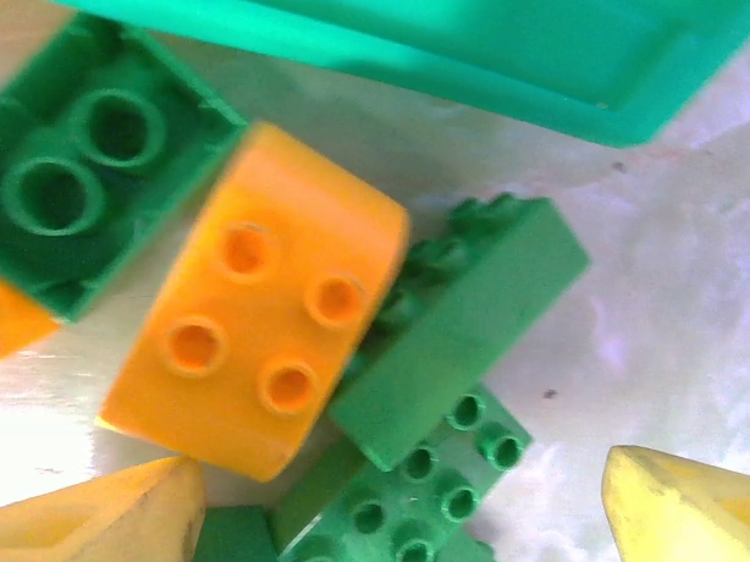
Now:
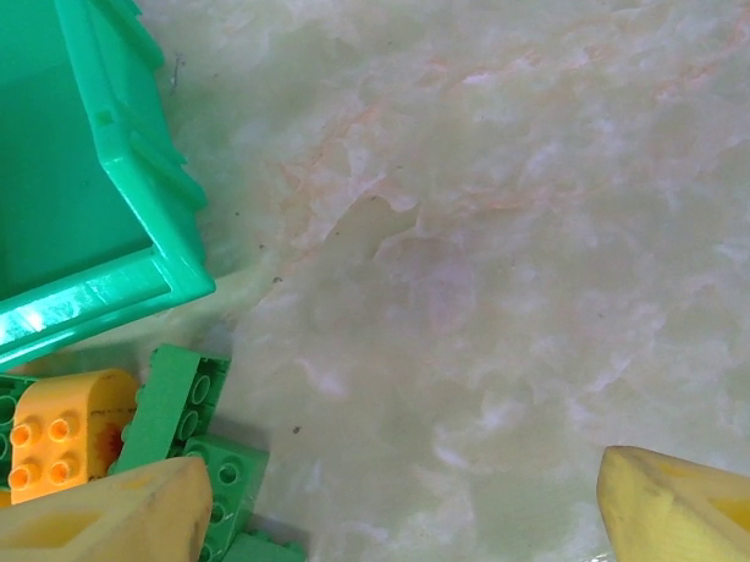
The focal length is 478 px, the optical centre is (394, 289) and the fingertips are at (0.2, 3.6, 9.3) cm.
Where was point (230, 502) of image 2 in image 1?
[481, 487]
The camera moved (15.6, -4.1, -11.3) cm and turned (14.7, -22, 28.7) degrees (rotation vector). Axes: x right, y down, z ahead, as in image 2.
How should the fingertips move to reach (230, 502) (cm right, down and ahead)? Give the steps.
In image 1: (481, 487)
Lens distortion: small
With the camera's turn undone = (481, 487) rotated by (-14.7, 22, -28.7) degrees = (891, 561)
Disparity in x = 891 - 230 = 661 px
Pixels from centre = 891 - 394 = 497 px
Depth = (focal length × move right - pixels from centre × move ahead) / disparity = (478 × 15.6 - 497 × (-11.3)) / 661 = (7456.8 - (-5616.1)) / 661 = 13072.9 / 661 = 19.8 cm
Right of the camera ≈ -6.9 cm
Down from the camera ≈ 9.0 cm
From the fingertips = (right, down, depth) - fingertips = (-6.9, 9.0, 19.8) - (0.2, 3.6, 9.3) = (-7.1, 5.4, 10.5) cm
Between the fingers? no
